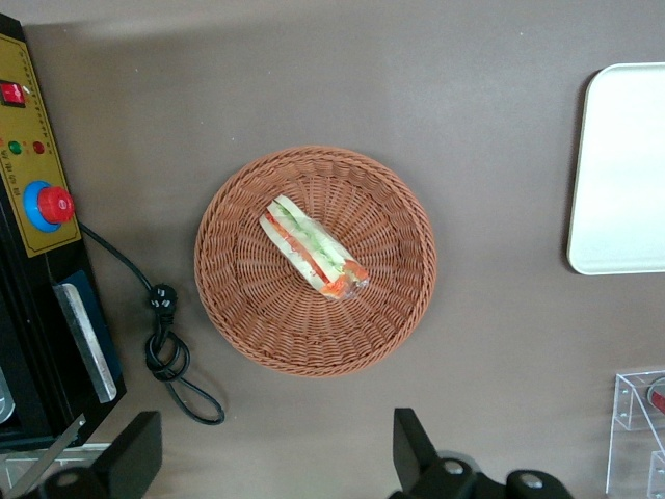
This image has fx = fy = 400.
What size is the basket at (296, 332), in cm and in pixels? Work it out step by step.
True size ≈ 29.3 cm
Edges: (195, 261), (435, 261)
Apparent size = 435 − 195 = 240 px
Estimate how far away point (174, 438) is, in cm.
61.1
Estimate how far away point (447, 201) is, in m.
0.531
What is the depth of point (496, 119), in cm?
50.7
